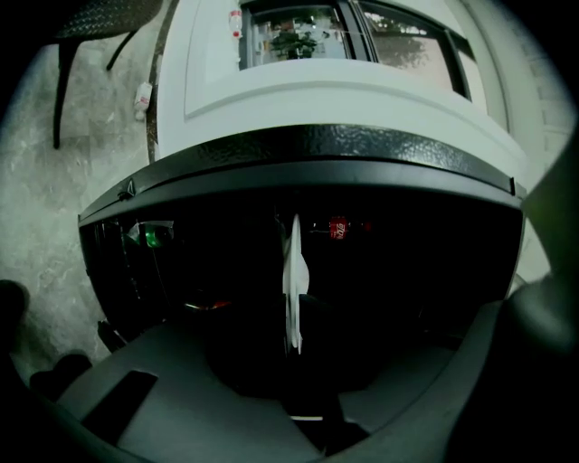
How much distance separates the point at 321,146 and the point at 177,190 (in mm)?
90

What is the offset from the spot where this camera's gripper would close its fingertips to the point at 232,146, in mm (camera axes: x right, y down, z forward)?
(-41, -98, -46)

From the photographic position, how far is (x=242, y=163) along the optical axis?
6.5 cm

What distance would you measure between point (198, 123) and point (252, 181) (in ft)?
1.765

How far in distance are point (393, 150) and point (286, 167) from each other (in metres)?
0.058

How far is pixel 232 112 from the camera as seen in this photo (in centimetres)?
33.6

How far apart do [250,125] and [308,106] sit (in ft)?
0.599

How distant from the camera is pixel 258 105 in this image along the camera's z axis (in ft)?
1.078

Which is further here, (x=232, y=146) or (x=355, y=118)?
(x=355, y=118)

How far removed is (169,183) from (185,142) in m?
0.497

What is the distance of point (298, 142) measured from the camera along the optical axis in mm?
61

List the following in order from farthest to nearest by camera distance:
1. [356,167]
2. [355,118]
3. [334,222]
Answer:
[355,118], [334,222], [356,167]

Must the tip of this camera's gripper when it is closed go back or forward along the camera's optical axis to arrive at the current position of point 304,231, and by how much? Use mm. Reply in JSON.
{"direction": "forward", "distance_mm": 165}

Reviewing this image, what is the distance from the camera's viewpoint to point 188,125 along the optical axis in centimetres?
35.1

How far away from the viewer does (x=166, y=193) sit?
0.072 meters

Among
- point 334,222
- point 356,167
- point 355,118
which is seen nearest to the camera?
point 356,167

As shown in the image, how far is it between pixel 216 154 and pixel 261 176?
0.102 ft

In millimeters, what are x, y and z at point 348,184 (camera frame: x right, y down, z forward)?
(28, -22, 63)

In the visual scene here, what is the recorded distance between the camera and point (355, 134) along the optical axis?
0.189 feet

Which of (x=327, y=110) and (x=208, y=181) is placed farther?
(x=327, y=110)

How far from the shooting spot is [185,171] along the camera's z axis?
0.068m

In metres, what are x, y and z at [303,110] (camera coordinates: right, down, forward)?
(0.034, -0.350, 0.328)

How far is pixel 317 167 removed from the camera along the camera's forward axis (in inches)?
2.45

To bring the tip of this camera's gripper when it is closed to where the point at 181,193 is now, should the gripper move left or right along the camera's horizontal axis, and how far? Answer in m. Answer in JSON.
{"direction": "left", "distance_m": 0.079}

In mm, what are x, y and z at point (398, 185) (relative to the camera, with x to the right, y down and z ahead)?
(57, -23, 60)

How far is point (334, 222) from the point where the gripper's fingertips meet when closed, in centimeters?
17.3

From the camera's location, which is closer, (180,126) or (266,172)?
(266,172)
